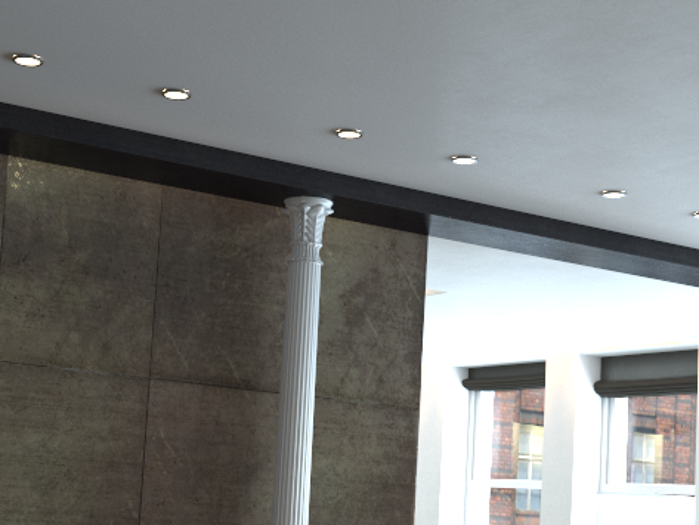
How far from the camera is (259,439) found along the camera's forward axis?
6159 mm

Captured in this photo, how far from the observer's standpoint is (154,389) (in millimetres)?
5875

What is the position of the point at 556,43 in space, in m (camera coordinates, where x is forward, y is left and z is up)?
(4.35, -0.65, 0.69)

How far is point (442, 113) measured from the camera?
16.8ft

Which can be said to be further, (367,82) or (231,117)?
(231,117)

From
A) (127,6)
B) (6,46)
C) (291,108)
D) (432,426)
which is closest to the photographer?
(127,6)

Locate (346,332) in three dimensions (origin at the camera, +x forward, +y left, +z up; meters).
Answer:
(6.52, 0.02, -0.34)

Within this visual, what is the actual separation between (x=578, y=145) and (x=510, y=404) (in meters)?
8.04

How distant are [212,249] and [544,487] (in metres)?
6.83

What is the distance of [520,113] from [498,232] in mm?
1673

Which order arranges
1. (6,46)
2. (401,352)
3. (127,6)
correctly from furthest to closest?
(401,352), (6,46), (127,6)

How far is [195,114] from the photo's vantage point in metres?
5.25

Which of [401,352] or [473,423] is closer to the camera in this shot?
[401,352]

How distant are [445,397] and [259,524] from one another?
7573mm

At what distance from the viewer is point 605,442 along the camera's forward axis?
12.1 m

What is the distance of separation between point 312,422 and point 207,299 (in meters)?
0.75

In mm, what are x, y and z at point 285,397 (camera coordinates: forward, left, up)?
(5981, 290, -615)

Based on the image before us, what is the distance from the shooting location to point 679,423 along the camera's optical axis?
1152 centimetres

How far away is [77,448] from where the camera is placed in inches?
221

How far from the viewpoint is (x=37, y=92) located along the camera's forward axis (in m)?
5.03

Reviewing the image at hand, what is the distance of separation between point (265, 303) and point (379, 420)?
86cm

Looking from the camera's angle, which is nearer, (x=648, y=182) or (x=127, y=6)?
(x=127, y=6)

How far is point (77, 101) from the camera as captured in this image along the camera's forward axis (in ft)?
16.8
